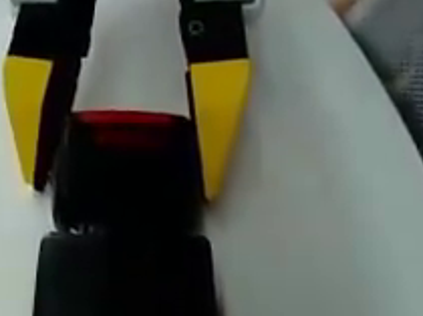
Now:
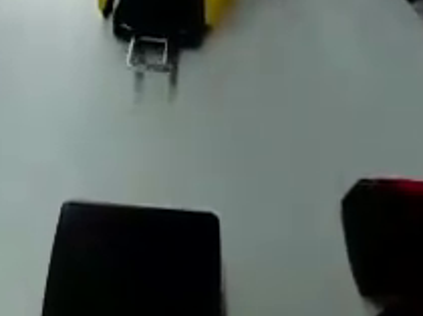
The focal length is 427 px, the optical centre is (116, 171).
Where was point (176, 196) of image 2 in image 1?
out of view
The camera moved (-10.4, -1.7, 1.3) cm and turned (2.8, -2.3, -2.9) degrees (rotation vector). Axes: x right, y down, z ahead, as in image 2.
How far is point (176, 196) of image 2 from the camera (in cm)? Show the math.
In image 1: out of view, so can't triangulate
Depth ≈ 16.7 cm
